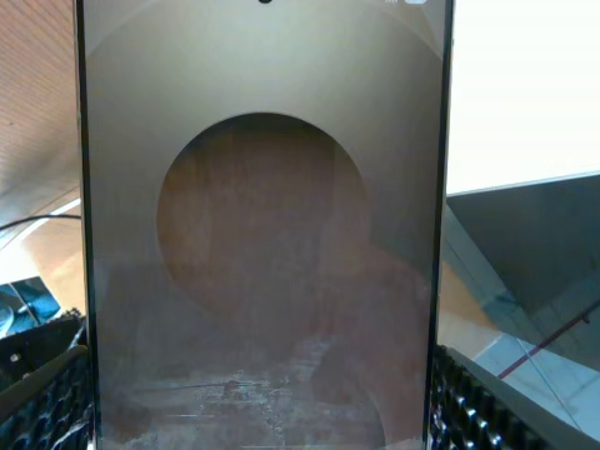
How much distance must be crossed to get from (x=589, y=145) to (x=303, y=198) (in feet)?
1.627

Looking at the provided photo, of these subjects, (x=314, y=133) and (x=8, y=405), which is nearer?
(x=8, y=405)

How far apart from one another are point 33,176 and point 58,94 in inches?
6.09

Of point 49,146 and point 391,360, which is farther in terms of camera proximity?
point 49,146

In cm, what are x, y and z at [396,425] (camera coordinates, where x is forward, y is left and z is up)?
(9.8, -2.3, -4.8)

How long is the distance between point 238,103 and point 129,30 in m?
0.026

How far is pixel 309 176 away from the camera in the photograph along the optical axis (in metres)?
0.089

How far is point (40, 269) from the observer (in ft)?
2.779

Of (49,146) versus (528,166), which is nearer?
(49,146)

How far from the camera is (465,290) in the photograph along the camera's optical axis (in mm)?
1036

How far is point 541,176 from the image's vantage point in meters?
0.562

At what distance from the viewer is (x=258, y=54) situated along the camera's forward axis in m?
0.085

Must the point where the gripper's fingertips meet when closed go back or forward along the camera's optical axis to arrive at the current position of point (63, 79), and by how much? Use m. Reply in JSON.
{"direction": "forward", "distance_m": 0.214}

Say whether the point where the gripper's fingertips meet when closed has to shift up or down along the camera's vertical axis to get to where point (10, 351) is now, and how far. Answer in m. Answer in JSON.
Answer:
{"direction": "down", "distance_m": 0.079}

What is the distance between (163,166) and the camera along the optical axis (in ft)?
0.277

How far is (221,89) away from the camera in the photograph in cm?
8.5

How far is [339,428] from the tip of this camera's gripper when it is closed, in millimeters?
23

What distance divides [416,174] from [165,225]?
56 millimetres

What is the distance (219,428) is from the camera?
9.2cm

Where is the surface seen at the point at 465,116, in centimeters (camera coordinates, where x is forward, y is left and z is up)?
(61.5, -24.0, 15.8)

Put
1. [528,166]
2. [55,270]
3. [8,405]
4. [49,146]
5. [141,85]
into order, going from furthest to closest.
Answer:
[55,270] > [528,166] > [49,146] > [141,85] > [8,405]

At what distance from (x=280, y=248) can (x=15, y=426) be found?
5.7 centimetres

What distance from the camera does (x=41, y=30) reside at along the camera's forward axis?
0.247 meters

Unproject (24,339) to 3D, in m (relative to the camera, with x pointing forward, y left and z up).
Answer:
(0.342, 0.248, -0.103)

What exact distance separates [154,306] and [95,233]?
0.067ft

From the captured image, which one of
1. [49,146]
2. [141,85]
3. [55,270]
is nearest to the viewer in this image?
[141,85]

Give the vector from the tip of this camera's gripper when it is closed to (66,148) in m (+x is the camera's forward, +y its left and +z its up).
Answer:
(0.327, 0.246, 0.118)
